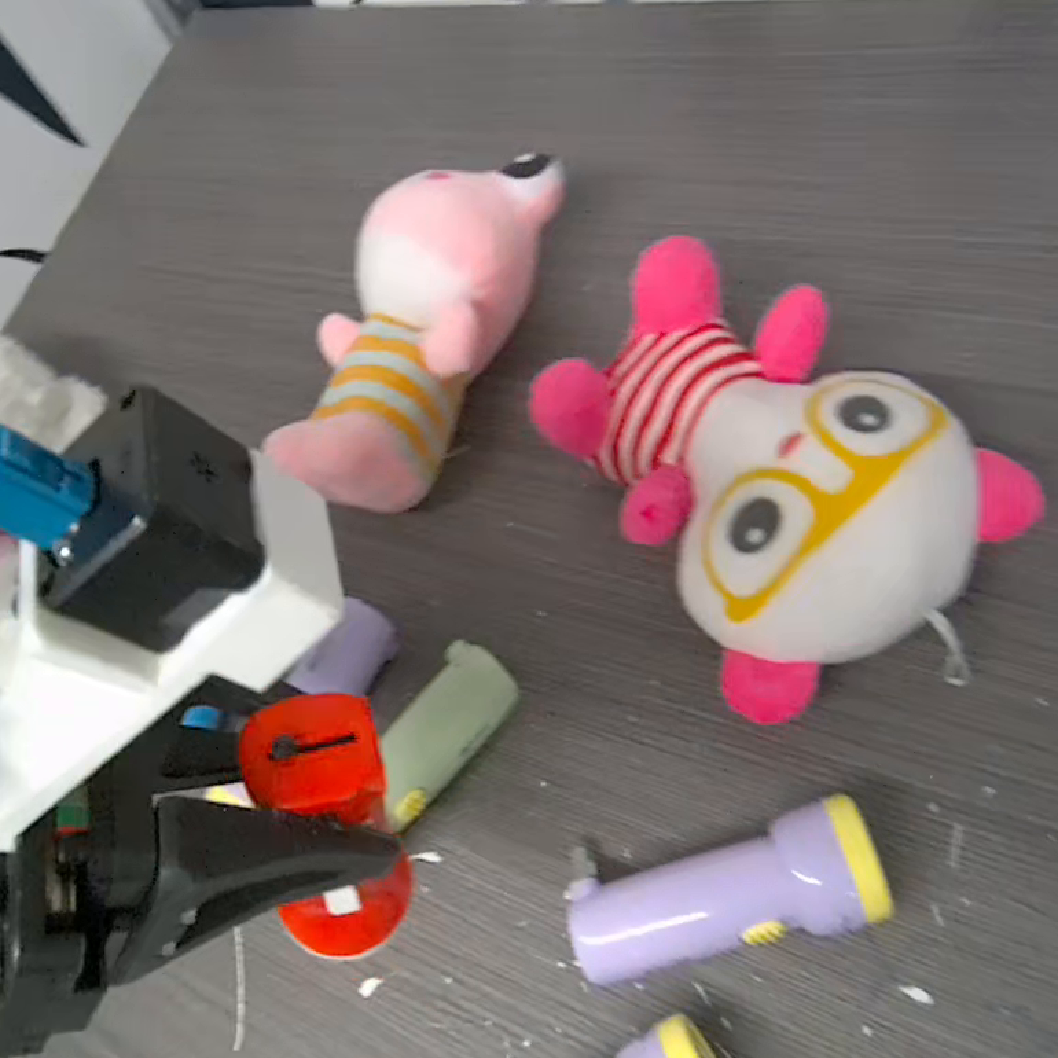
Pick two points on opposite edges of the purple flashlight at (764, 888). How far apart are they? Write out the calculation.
Real size ~ 11.9 cm
Edges: (573, 953), (878, 851)
Size in the image = sqrt((878 - 573)**2 + (953 - 851)**2) = 322 px
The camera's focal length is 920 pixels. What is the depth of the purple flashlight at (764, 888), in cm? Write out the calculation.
Depth = focal length * real size / size in the image = 920 * 11.9 / 322 = 34.0 cm
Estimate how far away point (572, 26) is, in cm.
60.9
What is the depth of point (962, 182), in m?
0.460
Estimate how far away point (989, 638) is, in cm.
37.9
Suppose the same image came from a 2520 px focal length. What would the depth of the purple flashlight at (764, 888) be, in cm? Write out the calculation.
Depth = focal length * real size / size in the image = 2520 * 11.9 / 322 = 93.1 cm
